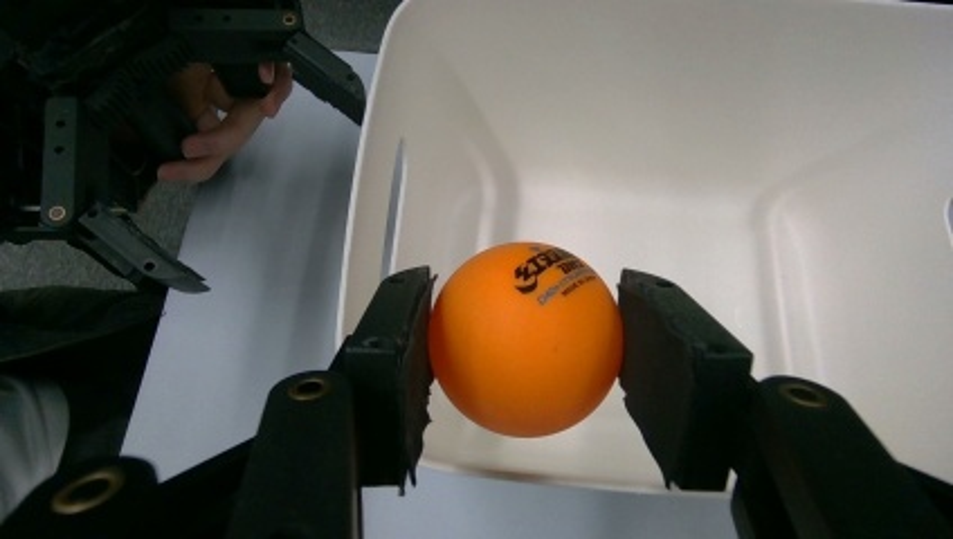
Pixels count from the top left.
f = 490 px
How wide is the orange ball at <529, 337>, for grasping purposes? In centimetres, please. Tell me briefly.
Something like 3.2cm.
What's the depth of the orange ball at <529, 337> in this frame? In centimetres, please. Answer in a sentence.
The orange ball at <529, 337> sits about 7.3cm away.
